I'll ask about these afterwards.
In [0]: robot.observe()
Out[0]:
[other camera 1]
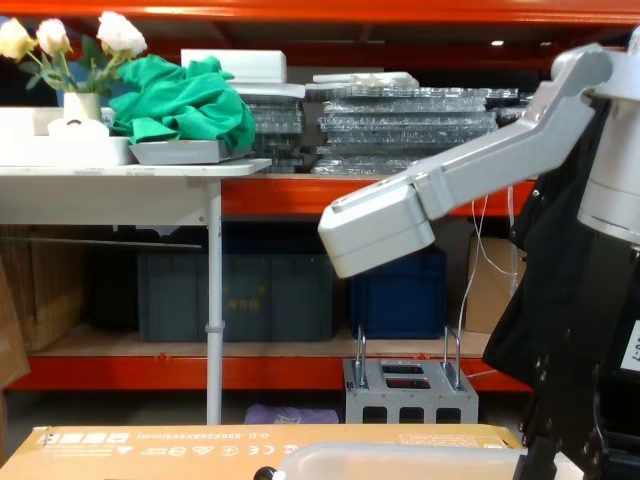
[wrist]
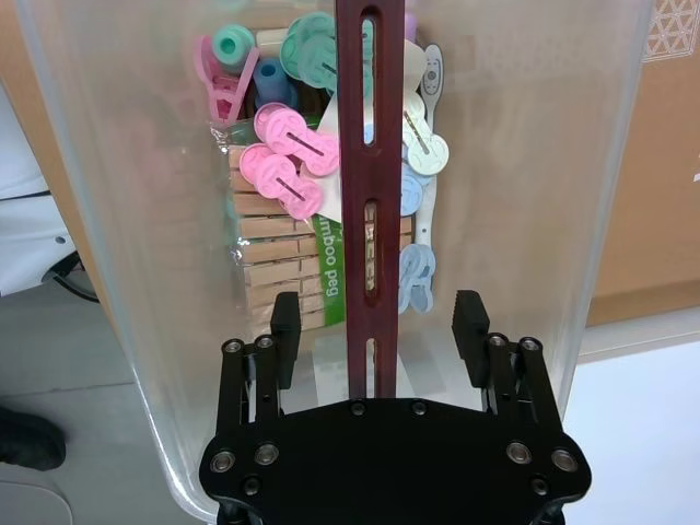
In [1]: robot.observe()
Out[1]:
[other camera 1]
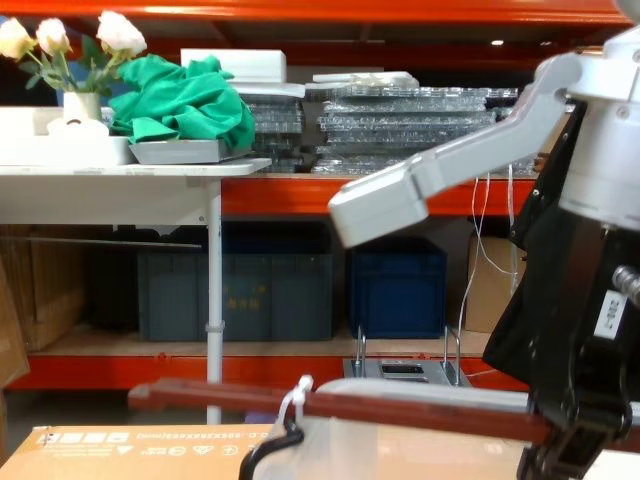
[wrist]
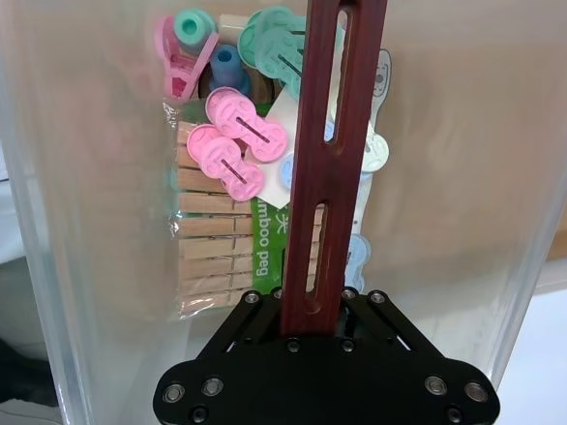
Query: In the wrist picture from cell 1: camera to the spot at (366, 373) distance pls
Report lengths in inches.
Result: 4.5 inches
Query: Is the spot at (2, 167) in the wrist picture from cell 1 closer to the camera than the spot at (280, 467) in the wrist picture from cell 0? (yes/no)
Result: no
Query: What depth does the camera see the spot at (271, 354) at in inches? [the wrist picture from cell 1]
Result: 4.7 inches
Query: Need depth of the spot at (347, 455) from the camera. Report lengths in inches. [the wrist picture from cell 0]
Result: 4.3 inches
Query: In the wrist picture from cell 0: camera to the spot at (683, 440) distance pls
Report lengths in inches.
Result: 16.1 inches
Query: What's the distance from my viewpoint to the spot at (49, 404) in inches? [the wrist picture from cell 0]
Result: 37.8 inches
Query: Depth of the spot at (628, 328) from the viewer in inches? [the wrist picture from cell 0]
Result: 15.1 inches
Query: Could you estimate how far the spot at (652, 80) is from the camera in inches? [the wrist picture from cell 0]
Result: 11.9 inches
